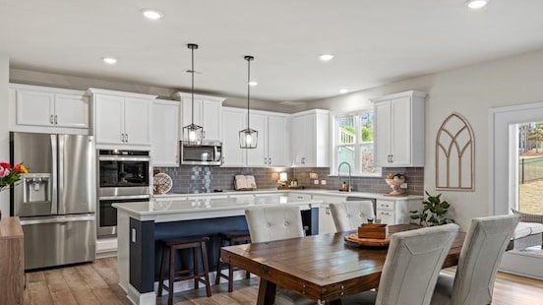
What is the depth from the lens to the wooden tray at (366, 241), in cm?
273.0
